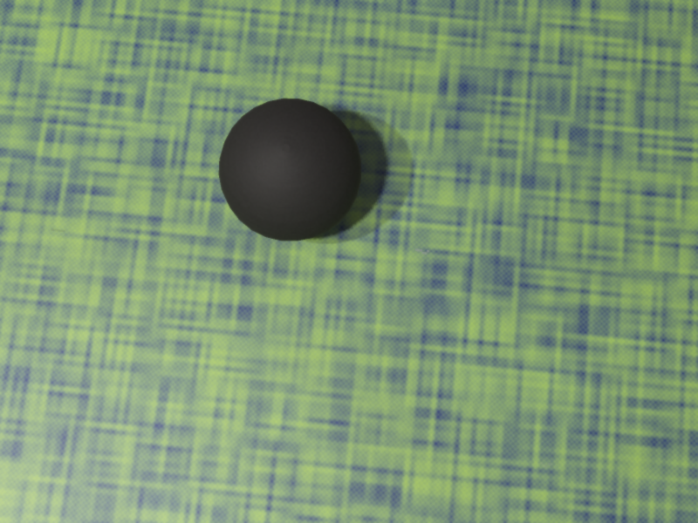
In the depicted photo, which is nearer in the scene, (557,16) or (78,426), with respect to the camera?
(78,426)

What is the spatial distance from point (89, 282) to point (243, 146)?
6.5 centimetres

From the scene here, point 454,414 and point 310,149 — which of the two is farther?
point 454,414

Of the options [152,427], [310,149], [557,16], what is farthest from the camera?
[557,16]

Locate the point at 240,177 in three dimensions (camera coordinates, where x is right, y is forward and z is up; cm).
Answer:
(-2.7, 23.4, 2.1)

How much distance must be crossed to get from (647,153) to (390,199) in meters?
0.07

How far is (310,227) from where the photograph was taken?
0.24m

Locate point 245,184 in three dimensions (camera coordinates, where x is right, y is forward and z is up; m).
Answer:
(-0.026, 0.234, 0.019)

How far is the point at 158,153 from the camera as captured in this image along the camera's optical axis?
0.885ft

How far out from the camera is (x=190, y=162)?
269 mm

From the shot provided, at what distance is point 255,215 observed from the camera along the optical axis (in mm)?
238

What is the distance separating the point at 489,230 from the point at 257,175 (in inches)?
2.84

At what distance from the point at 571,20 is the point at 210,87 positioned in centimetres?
10.9

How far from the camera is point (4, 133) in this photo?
271 millimetres

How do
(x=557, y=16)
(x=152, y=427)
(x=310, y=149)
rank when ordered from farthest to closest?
1. (x=557, y=16)
2. (x=152, y=427)
3. (x=310, y=149)

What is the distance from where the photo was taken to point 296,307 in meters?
0.26

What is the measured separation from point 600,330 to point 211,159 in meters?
0.12

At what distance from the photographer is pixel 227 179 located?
0.24m

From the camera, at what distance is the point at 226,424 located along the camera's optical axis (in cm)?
25.5

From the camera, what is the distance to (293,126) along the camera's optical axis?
0.763 feet

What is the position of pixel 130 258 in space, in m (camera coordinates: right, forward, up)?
(-0.062, 0.264, 0.001)

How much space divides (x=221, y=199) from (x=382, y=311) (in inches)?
2.21
